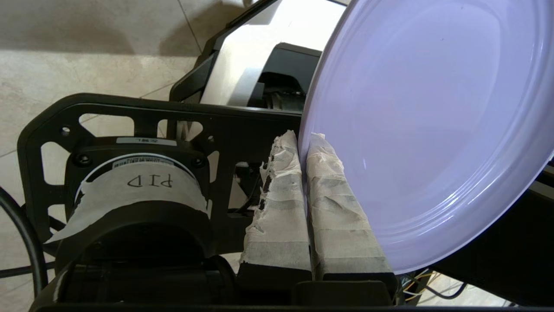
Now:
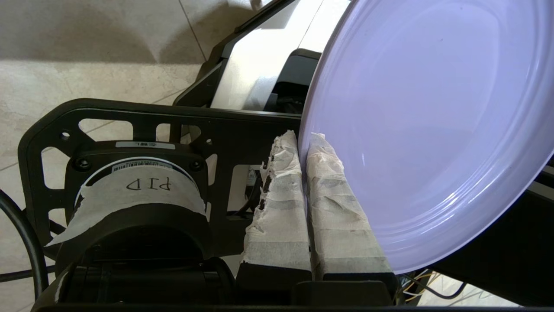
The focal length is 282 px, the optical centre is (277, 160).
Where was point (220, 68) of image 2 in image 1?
[212, 59]
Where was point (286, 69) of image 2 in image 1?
[271, 61]
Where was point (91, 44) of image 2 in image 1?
[98, 37]
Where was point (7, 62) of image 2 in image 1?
[24, 52]
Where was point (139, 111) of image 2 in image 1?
moved
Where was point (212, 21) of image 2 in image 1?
[208, 17]
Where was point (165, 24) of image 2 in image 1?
[164, 20]
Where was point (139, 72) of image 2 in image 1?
[140, 63]
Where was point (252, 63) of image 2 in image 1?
[241, 55]
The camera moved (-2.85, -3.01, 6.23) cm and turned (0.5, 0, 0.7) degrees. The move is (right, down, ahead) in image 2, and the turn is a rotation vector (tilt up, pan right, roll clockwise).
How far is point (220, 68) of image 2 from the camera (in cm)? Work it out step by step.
Same point in image 1: (212, 59)
Lens distortion: small
With the camera's turn undone = (212, 59) rotated by (-0.5, 0, -0.7) degrees = (211, 63)
Disparity in x = 211 - 220 = -9 px, too small to triangulate
Depth ≈ 43.7 cm
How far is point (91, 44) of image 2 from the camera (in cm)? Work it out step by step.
Same point in image 1: (98, 37)
Lens distortion: small
With the camera's turn undone = (98, 37) rotated by (-0.5, 0, -0.7) degrees = (97, 42)
Disparity in x = 97 - 91 = 6 px, too small to triangulate
Depth ≈ 53.7 cm
